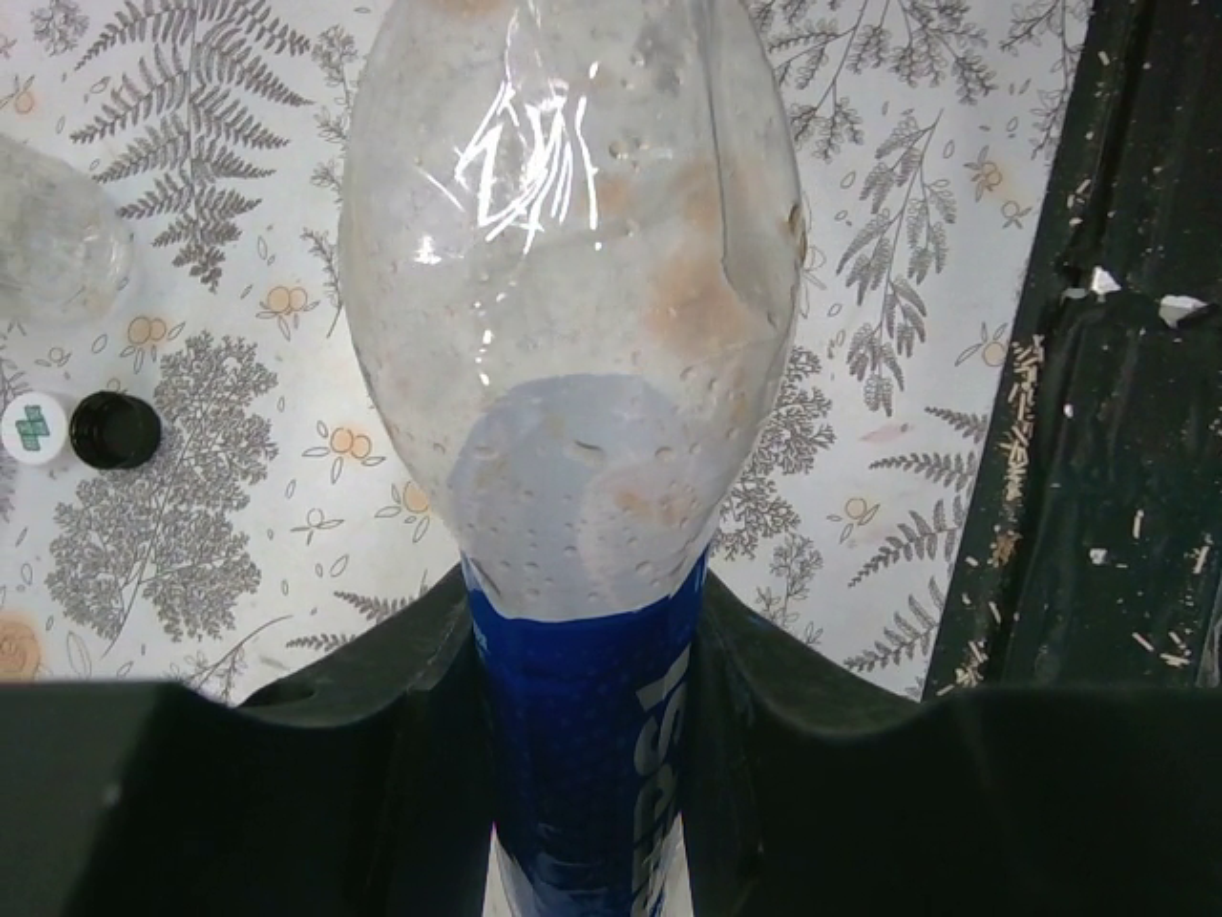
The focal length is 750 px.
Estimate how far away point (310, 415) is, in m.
0.289
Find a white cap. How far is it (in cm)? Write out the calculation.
Position in the image: (35, 419)
Edge pixels: (34, 392), (34, 465)
Apparent size = 465 - 392 = 73 px
Real size ≈ 2.8 cm
Distance from the camera = focal length * real size / apparent size = 750 * 2.8 / 73 = 28.8 cm
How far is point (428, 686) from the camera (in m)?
0.078
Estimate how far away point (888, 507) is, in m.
0.267
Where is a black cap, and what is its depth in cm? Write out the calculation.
Position in the image: (117, 428)
Edge pixels: (114, 394), (114, 469)
Apparent size = 469 - 394 = 75 px
Real size ≈ 3.0 cm
Distance from the camera = focal length * real size / apparent size = 750 * 3.0 / 75 = 30.0 cm
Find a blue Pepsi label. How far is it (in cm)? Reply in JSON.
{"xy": [587, 696], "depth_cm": 8.9}
